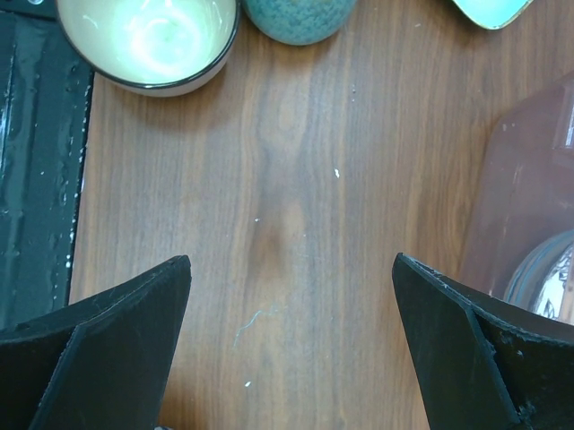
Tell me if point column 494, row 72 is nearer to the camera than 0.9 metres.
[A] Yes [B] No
A
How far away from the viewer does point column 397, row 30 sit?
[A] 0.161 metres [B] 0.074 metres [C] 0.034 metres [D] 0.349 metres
D
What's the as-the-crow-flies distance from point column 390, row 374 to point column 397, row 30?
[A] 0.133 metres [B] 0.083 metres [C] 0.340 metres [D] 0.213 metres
C
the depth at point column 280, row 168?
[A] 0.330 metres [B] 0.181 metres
A
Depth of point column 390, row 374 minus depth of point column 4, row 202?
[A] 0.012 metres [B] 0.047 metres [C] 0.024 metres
B
